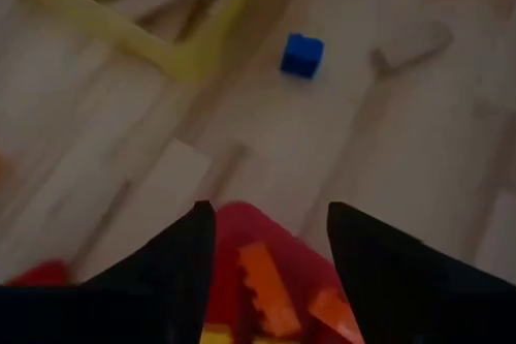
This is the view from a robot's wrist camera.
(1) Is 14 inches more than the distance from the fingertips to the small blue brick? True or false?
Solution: True.
